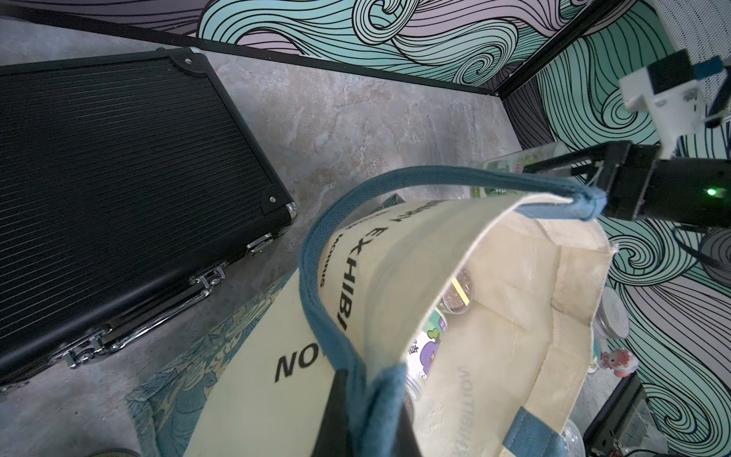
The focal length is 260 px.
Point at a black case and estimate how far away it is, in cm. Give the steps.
Position in the image: (118, 198)
Edge pixels: (120, 55), (152, 330)
Size in pixels = √((152 - 120)² + (330 - 55)²) = 277 px
Physical size ≈ 23.9 cm
Distance = focal length · physical size / size in pixels = 260 · 23.9 / 277 = 22.4 cm
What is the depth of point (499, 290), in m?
0.288
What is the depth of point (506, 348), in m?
0.284
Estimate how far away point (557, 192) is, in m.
0.117
